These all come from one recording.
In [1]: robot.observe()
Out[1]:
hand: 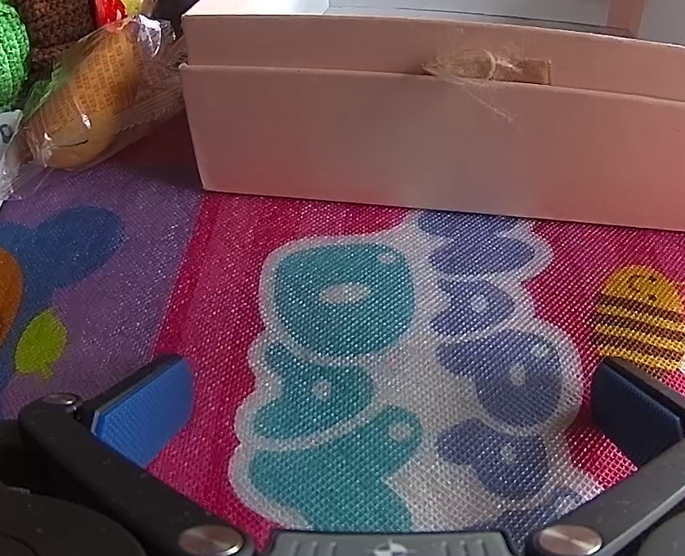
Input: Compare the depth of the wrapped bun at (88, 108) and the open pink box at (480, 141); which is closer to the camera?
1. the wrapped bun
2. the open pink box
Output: 2. the open pink box
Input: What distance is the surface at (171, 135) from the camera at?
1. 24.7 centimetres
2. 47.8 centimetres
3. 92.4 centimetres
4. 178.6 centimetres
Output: 1. 24.7 centimetres
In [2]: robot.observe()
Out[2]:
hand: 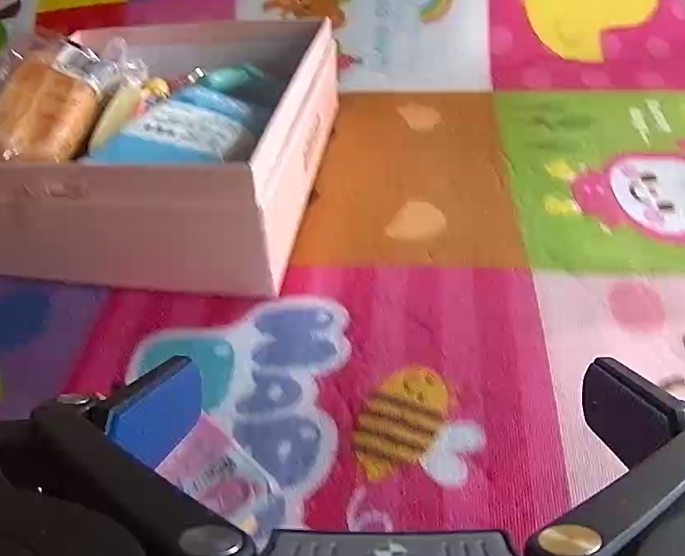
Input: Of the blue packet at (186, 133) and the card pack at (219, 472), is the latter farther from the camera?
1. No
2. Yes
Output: 1. No
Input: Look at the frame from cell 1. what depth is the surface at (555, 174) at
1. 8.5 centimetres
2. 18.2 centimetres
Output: 2. 18.2 centimetres
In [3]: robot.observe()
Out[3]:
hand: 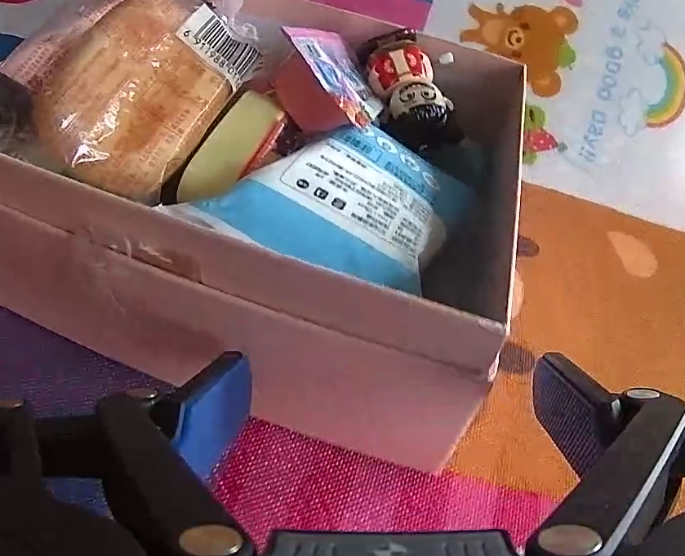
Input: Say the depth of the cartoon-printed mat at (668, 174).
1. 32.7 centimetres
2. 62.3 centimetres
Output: 1. 32.7 centimetres
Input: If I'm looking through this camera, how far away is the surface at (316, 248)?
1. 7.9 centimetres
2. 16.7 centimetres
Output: 2. 16.7 centimetres
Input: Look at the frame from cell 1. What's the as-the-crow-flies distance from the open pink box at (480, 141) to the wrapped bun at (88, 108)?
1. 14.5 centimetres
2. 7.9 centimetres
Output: 1. 14.5 centimetres
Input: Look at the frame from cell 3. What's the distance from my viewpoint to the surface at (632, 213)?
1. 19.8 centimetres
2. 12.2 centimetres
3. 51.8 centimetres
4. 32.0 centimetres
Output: 4. 32.0 centimetres
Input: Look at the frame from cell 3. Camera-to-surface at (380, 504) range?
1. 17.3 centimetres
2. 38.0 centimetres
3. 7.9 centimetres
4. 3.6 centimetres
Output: 1. 17.3 centimetres
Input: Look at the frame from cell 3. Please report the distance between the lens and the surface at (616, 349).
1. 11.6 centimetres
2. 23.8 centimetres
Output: 2. 23.8 centimetres
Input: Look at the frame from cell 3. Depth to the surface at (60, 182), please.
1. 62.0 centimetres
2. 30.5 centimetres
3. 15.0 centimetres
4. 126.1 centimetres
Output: 3. 15.0 centimetres
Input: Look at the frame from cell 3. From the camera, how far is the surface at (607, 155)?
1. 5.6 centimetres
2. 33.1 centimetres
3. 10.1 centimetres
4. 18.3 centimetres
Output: 2. 33.1 centimetres
